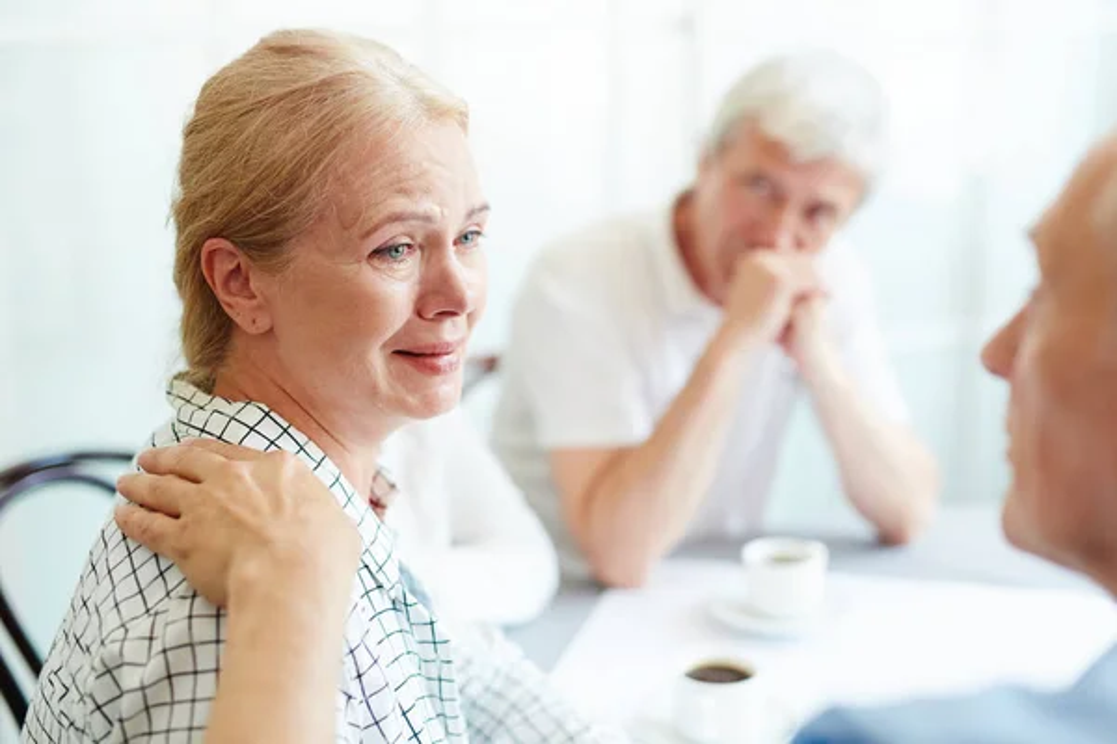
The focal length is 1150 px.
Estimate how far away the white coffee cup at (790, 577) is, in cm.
143.5
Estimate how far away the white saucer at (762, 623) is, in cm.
142.2
